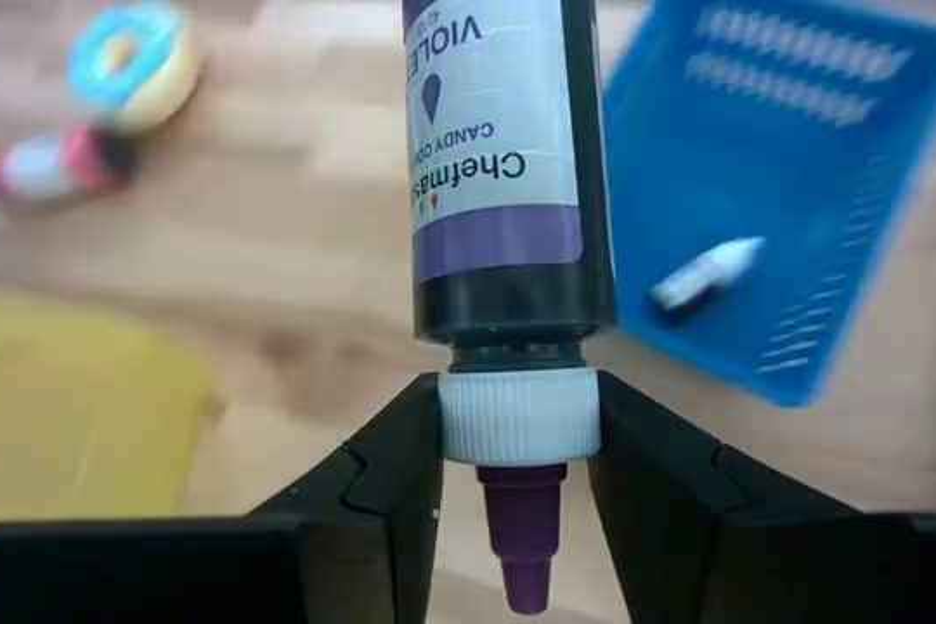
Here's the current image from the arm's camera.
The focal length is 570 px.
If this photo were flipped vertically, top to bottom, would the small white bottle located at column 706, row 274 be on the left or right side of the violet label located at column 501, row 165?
right
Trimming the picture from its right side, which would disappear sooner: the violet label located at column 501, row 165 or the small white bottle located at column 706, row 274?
the small white bottle
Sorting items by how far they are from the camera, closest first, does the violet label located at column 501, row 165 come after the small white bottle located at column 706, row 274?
no
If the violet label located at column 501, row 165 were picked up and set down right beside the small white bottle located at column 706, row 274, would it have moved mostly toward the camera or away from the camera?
away from the camera
